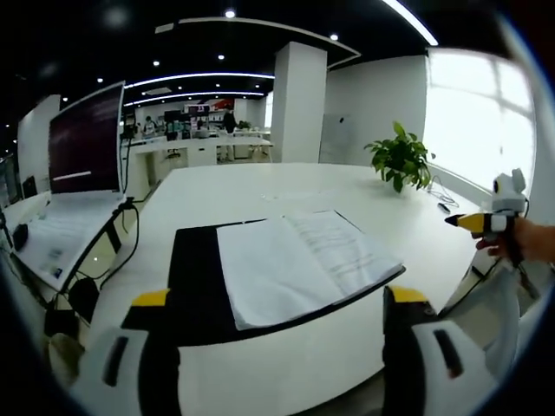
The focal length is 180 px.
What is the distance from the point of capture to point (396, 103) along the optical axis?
6.799 ft

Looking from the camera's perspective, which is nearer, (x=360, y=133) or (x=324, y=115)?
(x=360, y=133)

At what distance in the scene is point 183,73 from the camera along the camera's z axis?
3357 millimetres

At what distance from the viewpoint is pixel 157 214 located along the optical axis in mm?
492

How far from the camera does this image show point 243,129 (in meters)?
5.269

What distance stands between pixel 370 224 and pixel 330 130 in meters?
3.573

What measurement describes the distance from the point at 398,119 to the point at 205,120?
4.562 m

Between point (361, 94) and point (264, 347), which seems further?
point (361, 94)

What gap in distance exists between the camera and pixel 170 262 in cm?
32.2

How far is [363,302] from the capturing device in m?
0.272

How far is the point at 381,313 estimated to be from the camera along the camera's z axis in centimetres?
24.4

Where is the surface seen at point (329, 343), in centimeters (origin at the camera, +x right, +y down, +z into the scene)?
(7.3, 19.8, 20.3)

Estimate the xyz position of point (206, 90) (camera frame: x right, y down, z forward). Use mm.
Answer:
(-2680, -4305, 5319)

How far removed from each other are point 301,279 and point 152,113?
7.638 m

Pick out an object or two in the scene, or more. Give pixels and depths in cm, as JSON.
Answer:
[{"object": "potted plant", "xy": [401, 155], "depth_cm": 77.9}, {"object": "folder", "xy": [286, 260], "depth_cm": 36.1}]

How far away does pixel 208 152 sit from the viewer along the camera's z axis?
7.220 feet

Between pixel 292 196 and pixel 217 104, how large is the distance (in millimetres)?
6768

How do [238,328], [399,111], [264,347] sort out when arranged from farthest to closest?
1. [399,111]
2. [238,328]
3. [264,347]
